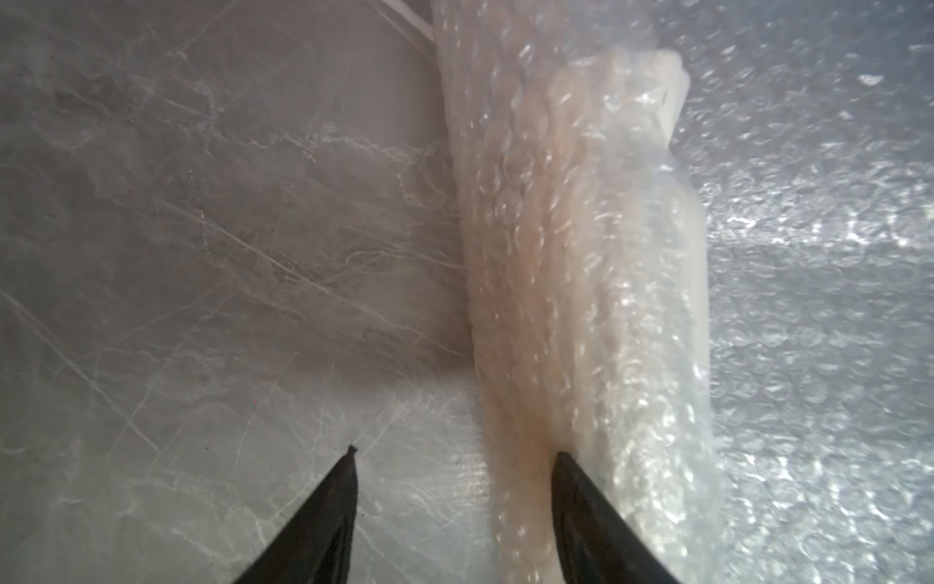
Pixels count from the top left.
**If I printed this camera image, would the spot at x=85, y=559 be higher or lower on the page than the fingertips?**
In the camera image, the spot at x=85, y=559 appears lower than the fingertips.

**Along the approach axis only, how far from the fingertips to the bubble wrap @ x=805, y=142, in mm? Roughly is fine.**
That'd be 88 mm.

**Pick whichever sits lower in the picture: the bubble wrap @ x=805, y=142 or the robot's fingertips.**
In the picture, the robot's fingertips appear lower than the bubble wrap @ x=805, y=142.

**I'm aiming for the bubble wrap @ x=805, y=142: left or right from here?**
It's right for the bubble wrap @ x=805, y=142.

